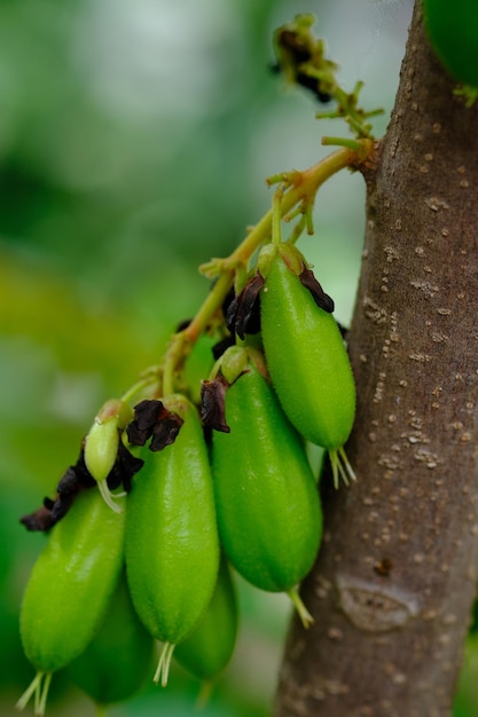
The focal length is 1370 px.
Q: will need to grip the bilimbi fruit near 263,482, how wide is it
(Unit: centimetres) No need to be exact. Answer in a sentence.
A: In reality, the bilimbi fruit near 263,482 is 2 centimetres wide.
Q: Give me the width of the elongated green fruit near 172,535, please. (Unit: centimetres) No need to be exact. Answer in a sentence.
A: The width of the elongated green fruit near 172,535 is 2 centimetres.
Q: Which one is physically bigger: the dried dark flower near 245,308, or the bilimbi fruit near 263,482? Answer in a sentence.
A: The larger object between the dried dark flower near 245,308 and the bilimbi fruit near 263,482 turns out to be the bilimbi fruit.
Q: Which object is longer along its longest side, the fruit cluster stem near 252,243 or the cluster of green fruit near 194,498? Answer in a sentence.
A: Of the fruit cluster stem near 252,243 and the cluster of green fruit near 194,498, the one you would call bigger is the cluster of green fruit.
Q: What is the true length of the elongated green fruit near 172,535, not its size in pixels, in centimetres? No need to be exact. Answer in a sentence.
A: The real-world length of the elongated green fruit near 172,535 comes to approximately 6 centimetres.
